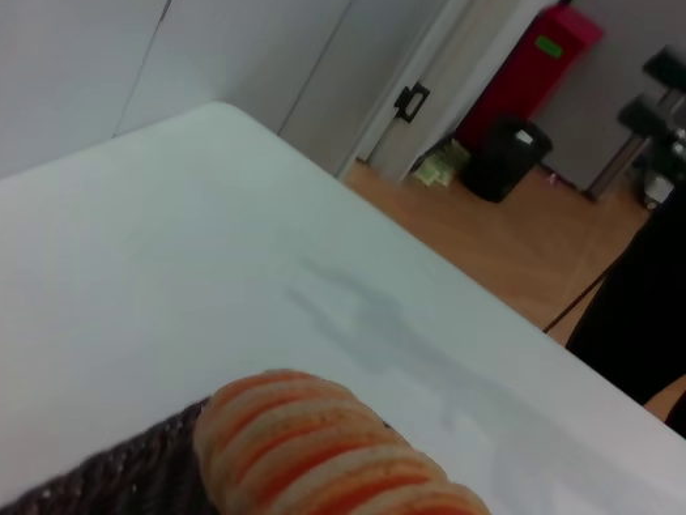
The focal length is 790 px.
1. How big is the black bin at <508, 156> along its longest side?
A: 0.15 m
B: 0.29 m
B
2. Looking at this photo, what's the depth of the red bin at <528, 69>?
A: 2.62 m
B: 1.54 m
A
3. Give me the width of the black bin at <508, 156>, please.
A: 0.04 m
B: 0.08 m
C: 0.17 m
C
